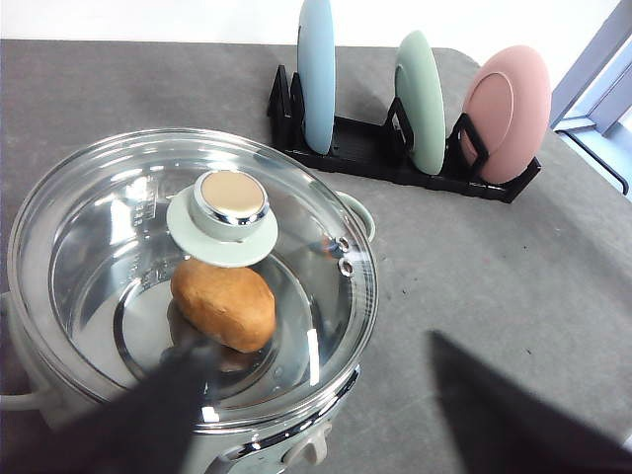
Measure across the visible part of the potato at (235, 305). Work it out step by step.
Physical span ≈ 8.9 cm
Endpoints: (176, 270), (274, 329)
Span in pixels = sqrt((274 - 176)^2 + (329 - 270)^2) = 114 px
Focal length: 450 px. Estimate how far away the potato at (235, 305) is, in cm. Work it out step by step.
Depth = focal length * physical span / span in pixels = 450 * 8.9 / 114 = 35.1 cm
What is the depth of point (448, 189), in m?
0.712
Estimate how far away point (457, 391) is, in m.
0.107
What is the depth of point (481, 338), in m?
0.537
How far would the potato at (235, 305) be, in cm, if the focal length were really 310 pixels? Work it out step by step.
Depth = focal length * physical span / span in pixels = 310 * 8.9 / 114 = 24.2 cm
